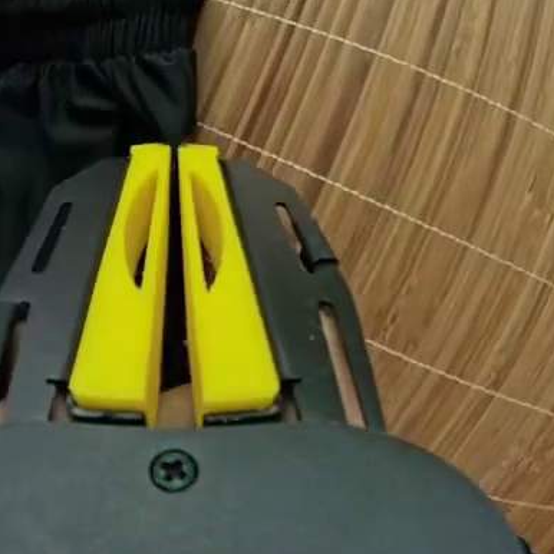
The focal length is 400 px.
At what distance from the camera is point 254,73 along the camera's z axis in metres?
0.173

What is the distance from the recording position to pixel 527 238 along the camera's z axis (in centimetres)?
18.0

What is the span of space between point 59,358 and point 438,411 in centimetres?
19.1

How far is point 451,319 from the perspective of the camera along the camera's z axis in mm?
191

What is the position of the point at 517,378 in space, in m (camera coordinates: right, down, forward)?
(0.125, 0.058, 0.195)

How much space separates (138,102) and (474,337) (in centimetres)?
19.7

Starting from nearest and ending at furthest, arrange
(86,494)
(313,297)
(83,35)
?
(86,494) → (313,297) → (83,35)

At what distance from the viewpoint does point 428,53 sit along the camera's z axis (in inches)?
6.47

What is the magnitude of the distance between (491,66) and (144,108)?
0.551ft

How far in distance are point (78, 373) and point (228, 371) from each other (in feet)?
0.084

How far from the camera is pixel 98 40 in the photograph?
0.529 feet

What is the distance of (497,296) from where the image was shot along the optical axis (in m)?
0.187

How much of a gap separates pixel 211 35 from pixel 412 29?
0.326 feet

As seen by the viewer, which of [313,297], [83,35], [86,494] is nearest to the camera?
[86,494]

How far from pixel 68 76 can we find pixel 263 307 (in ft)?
0.557

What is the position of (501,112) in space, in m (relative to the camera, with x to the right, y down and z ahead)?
(0.110, -0.069, 0.168)

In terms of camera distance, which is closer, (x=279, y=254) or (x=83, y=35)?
(x=279, y=254)

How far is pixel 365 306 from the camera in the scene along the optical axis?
0.193 meters

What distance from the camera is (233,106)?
0.582 feet

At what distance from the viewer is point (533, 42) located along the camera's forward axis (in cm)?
15.8

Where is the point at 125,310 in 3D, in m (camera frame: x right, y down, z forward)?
(-0.028, 0.007, 0.072)

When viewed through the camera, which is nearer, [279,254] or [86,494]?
[86,494]

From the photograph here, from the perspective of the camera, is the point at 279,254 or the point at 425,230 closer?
the point at 279,254
